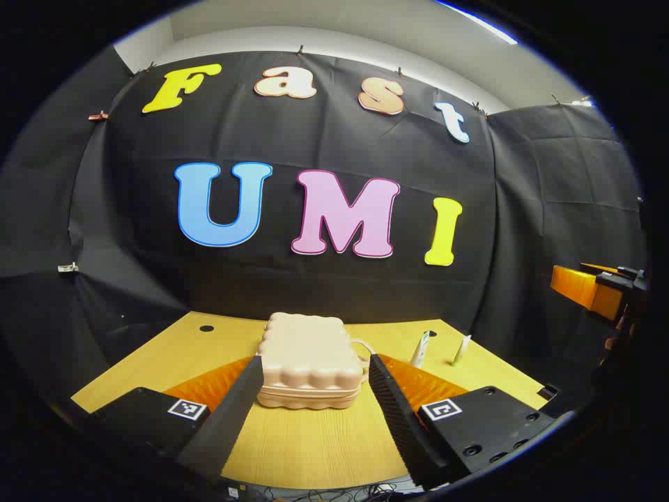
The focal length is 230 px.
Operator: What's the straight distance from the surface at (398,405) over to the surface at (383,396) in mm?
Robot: 26
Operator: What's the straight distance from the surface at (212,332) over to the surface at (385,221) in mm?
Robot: 740
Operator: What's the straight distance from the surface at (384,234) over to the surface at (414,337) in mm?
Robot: 454
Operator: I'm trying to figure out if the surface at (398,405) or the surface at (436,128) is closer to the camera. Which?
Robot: surface at (398,405)
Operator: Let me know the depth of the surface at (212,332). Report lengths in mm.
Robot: 629
